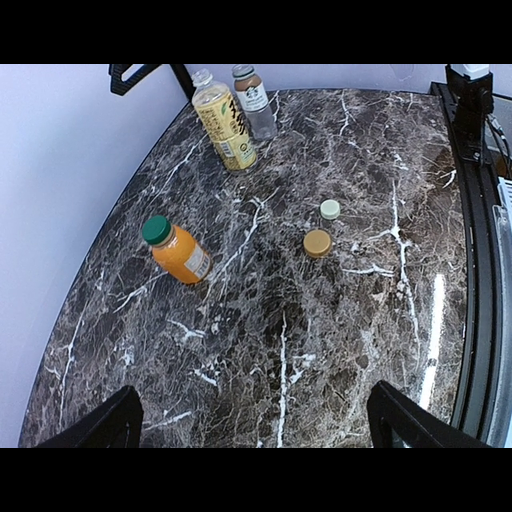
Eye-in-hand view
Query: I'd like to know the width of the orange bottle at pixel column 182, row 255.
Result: around 6.1 cm
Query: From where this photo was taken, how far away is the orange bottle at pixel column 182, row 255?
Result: around 35.9 cm
